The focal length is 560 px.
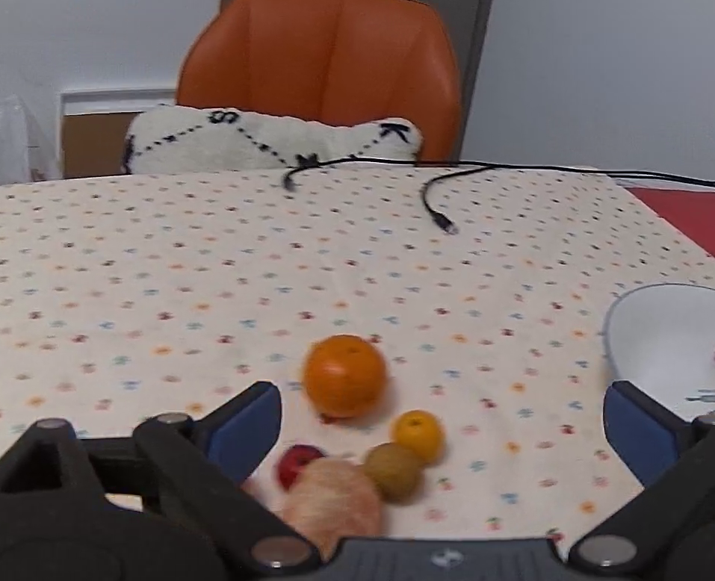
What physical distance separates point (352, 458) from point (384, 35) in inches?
31.57

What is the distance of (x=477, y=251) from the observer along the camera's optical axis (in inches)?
17.43

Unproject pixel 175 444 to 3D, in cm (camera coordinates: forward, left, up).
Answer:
(9.2, 3.3, -2.7)

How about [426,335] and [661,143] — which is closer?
[426,335]

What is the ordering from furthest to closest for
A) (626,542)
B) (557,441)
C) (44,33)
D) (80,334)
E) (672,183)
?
(44,33)
(672,183)
(80,334)
(557,441)
(626,542)

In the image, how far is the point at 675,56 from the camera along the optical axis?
994 mm

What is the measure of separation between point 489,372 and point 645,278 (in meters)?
0.212

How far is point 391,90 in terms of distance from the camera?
2.923ft

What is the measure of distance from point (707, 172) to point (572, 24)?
61.2 centimetres

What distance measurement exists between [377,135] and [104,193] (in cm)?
48.5

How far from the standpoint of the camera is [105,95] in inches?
59.15

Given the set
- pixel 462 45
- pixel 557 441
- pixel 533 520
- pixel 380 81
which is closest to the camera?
pixel 533 520

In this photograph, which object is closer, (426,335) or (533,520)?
(533,520)

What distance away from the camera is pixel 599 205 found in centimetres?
56.4

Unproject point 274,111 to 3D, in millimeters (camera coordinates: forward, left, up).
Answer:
(926, 150, 306)

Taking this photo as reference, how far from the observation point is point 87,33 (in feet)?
4.565

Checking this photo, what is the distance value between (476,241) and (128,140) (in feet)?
2.076

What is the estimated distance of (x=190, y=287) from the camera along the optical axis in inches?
14.17

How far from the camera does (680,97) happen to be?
100.0cm

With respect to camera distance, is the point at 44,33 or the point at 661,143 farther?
the point at 44,33

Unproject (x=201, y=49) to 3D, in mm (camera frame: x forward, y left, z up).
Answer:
(850, 275, 396)

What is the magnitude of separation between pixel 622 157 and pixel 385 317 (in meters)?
1.097

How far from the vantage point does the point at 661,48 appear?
3.372ft
